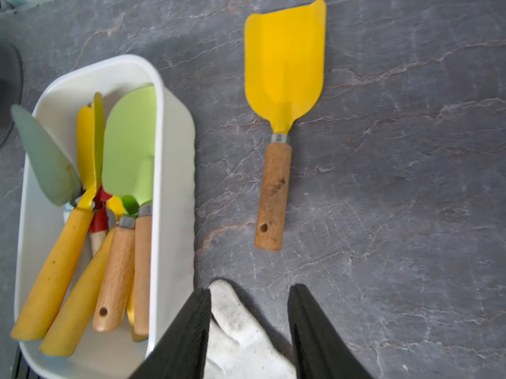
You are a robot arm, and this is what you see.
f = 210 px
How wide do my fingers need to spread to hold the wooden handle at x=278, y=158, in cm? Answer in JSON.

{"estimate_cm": 2.1}

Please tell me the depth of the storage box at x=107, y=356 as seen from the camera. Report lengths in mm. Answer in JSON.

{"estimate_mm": 183}

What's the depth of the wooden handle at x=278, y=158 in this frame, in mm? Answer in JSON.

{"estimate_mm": 172}

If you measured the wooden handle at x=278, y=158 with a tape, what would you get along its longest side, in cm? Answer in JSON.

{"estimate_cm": 8.0}

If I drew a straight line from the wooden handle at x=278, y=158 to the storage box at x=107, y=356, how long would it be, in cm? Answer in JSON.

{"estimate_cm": 21.5}

